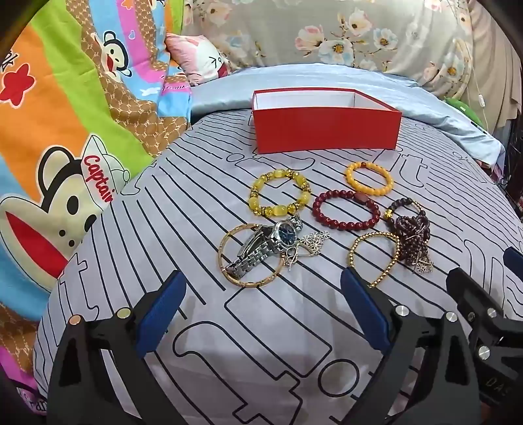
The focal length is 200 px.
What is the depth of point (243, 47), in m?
0.89
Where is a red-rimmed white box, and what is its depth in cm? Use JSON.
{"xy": [296, 118], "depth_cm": 23.6}
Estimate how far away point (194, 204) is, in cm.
21.0
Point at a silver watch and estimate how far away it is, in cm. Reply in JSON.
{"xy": [267, 241], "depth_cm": 15.4}
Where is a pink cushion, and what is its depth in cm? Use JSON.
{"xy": [196, 55], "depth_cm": 72.1}
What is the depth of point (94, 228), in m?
0.19
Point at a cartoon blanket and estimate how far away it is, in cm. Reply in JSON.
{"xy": [115, 102], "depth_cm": 29.4}
